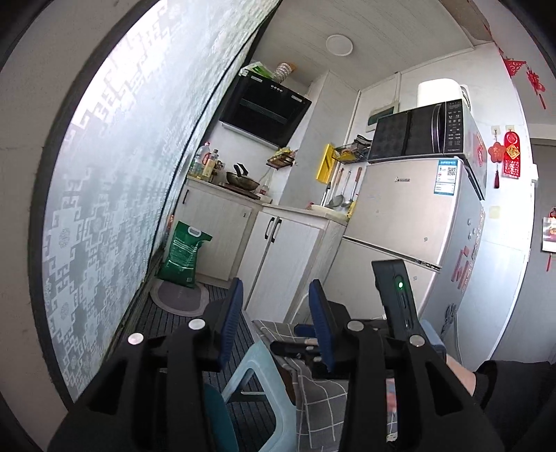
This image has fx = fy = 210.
<question>Depth estimate for the surface at (232,384), please. Answer in a sentence.</question>
<answer>From the viewpoint of this photo, the surface at (232,384) is 37.9 cm away.</answer>
<question>Depth estimate for the checked cloth at (312,393), please. Answer in a sentence.</question>
<answer>From the viewpoint of this photo, the checked cloth at (312,393) is 20.3 cm away.</answer>
<question>Depth estimate for the fridge at (410,226), please. Answer in a sentence.</question>
<answer>From the viewpoint of this photo, the fridge at (410,226) is 49.6 cm away.</answer>
<question>Depth estimate for the pale blue plastic stool at (253,365), please. Answer in a sentence.</question>
<answer>From the viewpoint of this photo, the pale blue plastic stool at (253,365) is 35.1 cm away.</answer>
<question>Depth estimate for the surface at (432,295), please. Answer in a sentence.</question>
<answer>From the viewpoint of this photo, the surface at (432,295) is 40.5 cm away.</answer>
<question>Depth estimate for the surface at (109,128), please. Answer in a sentence.</question>
<answer>From the viewpoint of this photo, the surface at (109,128) is 20.4 cm away.</answer>
<question>What is the true 3D distance from the fridge at (410,226) to the surface at (270,52)? Answer in a sentence.</question>
<answer>From the fridge at (410,226) to the surface at (270,52) it is 208.6 cm.</answer>
